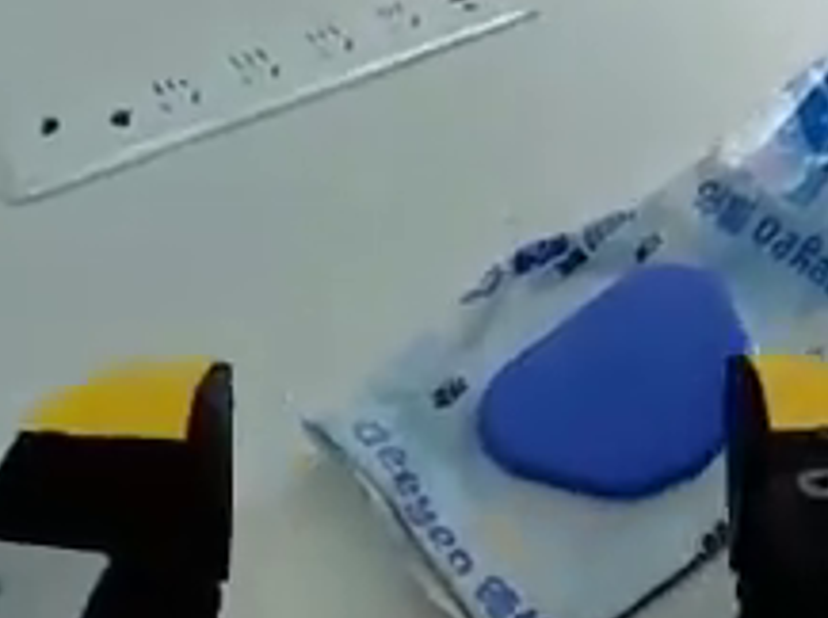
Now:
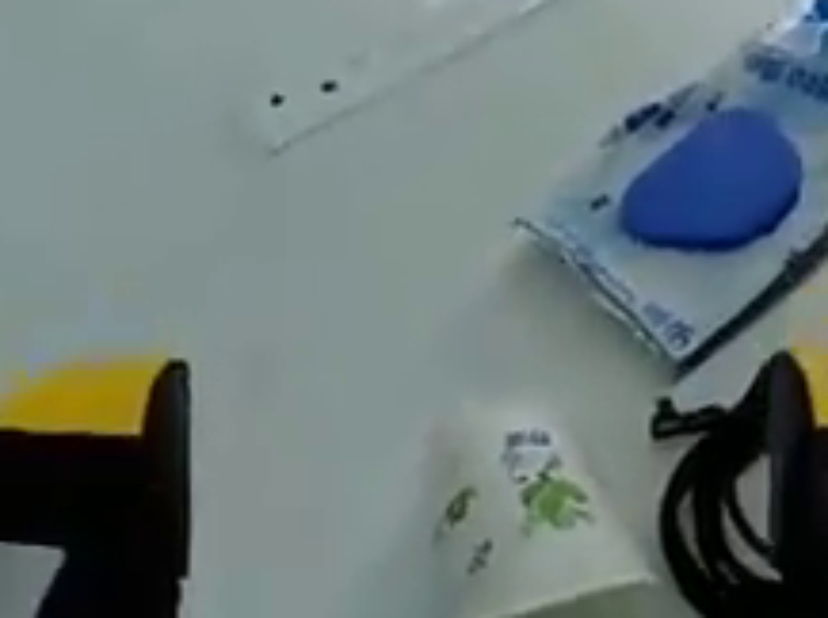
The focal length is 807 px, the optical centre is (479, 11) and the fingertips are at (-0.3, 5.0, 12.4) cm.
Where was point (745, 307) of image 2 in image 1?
[635, 601]
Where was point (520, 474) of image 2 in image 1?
out of view
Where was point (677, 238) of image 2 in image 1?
[554, 472]
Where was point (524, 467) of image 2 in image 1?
out of view
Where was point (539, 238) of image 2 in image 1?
[338, 458]
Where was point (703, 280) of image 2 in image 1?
[582, 545]
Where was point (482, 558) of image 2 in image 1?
out of view
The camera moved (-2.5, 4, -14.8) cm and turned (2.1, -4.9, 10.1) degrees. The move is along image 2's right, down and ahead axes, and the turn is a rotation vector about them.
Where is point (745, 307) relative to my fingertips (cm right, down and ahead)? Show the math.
Match in image 1: (635, 601)
Lens distortion: too large to triangulate
Depth ≈ 32.6 cm
Right of the camera ≈ 11.8 cm
Down from the camera ≈ 13.0 cm
From the fingertips = (right, down, depth) - fingertips = (11.8, 13.0, 32.6) - (-0.3, 5.0, 12.4) = (12.1, 8.0, 20.2) cm
Would closing now pinch that exact spot? no
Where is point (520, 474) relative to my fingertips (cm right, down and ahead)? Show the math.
Match in image 1: out of view, so can't triangulate
Depth ≈ 22.6 cm
Right of the camera ≈ 1.3 cm
Down from the camera ≈ 14.7 cm
From the fingertips = (right, down, depth) - fingertips = (1.3, 14.7, 22.6) - (-0.3, 5.0, 12.4) = (1.6, 9.7, 10.2) cm
Would closing now pinch that exact spot? no
